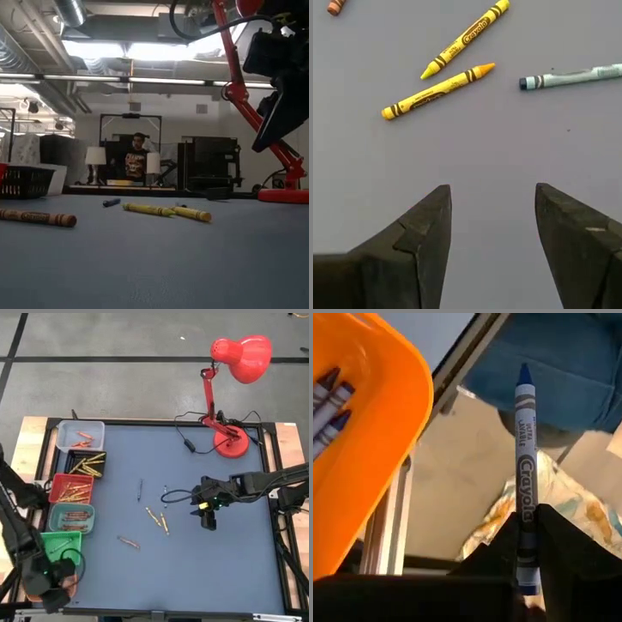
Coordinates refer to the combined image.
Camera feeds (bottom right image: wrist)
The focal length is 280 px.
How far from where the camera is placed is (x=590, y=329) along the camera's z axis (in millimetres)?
492

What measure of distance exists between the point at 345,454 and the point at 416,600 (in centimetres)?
15.8

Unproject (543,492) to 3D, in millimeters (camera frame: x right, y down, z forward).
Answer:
(534, 172, 1914)

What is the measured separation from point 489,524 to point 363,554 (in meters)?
1.576

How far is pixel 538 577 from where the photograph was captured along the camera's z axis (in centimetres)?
8.7

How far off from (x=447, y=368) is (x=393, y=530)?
115 mm

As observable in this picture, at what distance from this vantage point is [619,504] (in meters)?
2.655

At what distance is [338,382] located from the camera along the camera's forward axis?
0.535 ft

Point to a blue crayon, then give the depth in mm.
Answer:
(525, 442), 104 mm

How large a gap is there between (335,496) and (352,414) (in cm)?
5.0

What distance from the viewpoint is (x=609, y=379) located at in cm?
53.2

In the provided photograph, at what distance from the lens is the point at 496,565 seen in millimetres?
60

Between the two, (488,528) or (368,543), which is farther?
(488,528)

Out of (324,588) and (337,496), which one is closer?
(324,588)

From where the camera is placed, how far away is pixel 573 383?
0.512 m

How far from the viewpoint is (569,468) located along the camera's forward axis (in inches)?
76.97

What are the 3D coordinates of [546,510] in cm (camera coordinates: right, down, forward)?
(2.7, 1.5, 9.4)

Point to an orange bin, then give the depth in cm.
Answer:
(375, 415), 16.5 cm
